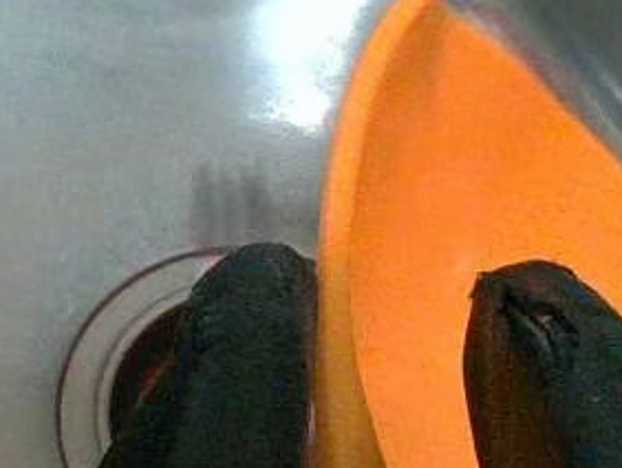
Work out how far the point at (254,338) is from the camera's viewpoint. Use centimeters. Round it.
8 cm
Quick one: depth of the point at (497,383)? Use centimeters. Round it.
9 cm
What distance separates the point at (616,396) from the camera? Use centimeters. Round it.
7 cm
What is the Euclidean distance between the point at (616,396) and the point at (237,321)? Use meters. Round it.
0.03 m
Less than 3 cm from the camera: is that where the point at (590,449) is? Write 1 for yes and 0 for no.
0
